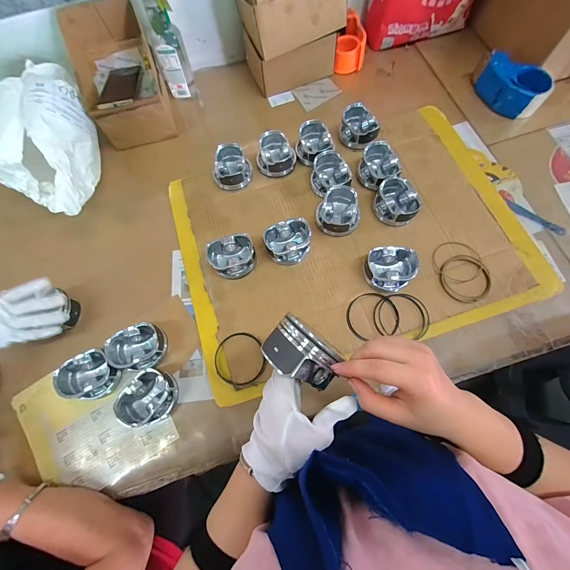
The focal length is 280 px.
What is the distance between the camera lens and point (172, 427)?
1.482ft

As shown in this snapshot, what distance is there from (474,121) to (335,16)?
38.0 cm

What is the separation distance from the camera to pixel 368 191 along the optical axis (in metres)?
0.582

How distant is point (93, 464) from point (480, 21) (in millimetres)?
1239

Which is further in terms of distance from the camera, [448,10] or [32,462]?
[448,10]

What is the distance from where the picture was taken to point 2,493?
0.385 m

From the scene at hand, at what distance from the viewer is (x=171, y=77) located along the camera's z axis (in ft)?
2.115

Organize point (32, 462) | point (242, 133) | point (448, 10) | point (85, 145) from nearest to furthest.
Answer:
point (32, 462), point (85, 145), point (448, 10), point (242, 133)

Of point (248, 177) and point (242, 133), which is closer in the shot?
point (248, 177)

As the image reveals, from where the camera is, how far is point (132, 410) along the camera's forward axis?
0.449 meters

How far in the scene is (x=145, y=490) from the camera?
42.2 cm

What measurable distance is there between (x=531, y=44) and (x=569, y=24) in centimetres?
8.2

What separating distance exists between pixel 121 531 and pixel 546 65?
116.1cm

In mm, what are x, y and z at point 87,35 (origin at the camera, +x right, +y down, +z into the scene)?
(-420, -530, 590)

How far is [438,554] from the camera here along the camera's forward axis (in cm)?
16.8

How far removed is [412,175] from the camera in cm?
59.7

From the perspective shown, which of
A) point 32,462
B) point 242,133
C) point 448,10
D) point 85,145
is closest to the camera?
point 32,462

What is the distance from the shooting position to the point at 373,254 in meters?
0.516

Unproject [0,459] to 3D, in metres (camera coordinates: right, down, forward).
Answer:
(-0.460, 0.282, 0.436)

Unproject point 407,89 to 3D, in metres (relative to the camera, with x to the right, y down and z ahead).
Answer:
(0.304, -0.484, 0.696)

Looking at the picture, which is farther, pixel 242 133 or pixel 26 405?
pixel 242 133

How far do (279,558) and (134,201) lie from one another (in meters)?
0.646

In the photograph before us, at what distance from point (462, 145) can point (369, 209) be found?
0.271 m
